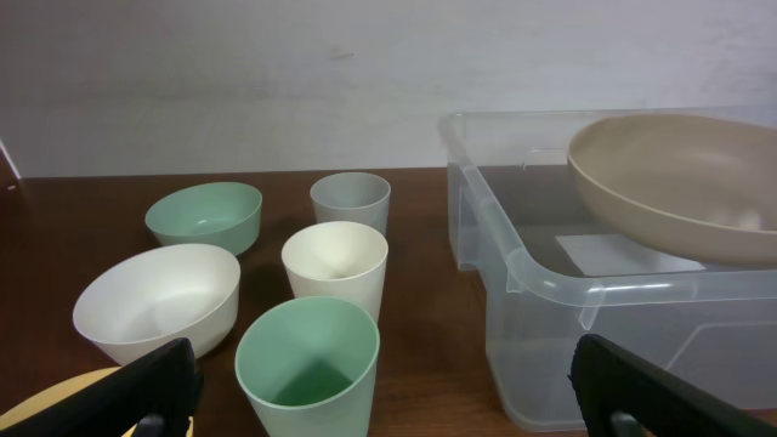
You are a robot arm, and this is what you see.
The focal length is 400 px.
### Tell me whether the white bowl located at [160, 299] is left or right of the end effector.
left

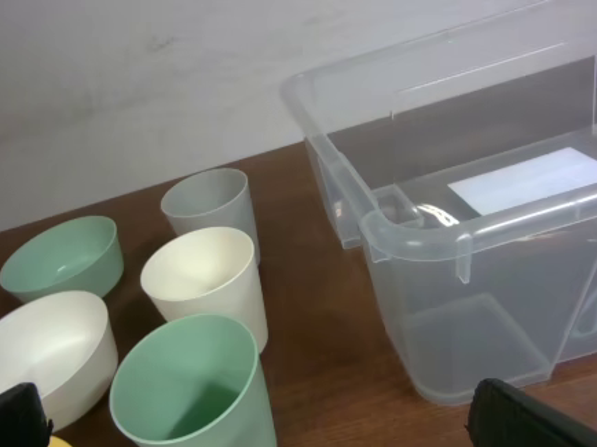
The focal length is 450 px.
### Tell me whether the green cup located at [189, 405] is left or right of the end effector.
left

